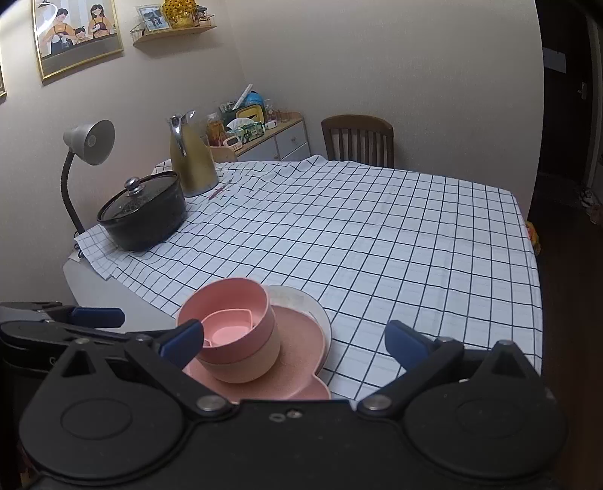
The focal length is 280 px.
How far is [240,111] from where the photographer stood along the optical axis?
1.297m

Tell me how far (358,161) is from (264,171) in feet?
2.374

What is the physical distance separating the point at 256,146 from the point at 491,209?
1.001m

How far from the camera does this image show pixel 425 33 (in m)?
0.865

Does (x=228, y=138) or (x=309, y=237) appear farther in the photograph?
(x=228, y=138)

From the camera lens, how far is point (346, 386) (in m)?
0.319

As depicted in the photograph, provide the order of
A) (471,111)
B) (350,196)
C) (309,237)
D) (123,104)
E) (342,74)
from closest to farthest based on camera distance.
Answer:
(309,237)
(350,196)
(123,104)
(471,111)
(342,74)

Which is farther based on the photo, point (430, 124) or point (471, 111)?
point (430, 124)

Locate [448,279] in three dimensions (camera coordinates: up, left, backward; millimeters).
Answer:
(-40, -252, -414)

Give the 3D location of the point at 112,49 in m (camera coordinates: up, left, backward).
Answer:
(0.877, 0.777, -0.749)

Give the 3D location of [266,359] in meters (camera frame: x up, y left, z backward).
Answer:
(-0.118, 0.033, -0.303)

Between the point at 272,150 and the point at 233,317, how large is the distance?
1.129m

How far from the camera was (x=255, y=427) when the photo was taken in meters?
0.050

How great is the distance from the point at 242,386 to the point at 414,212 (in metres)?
0.496

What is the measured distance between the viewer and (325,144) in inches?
59.21

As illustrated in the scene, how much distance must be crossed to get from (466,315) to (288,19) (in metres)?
1.566

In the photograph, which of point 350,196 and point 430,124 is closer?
point 350,196

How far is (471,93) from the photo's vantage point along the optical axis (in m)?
0.940

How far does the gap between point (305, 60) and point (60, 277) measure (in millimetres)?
1557

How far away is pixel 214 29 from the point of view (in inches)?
45.50

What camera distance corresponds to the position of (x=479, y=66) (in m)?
0.830

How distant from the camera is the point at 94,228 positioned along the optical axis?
29.56 inches

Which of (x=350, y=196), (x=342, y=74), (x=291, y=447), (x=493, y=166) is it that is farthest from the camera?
(x=342, y=74)
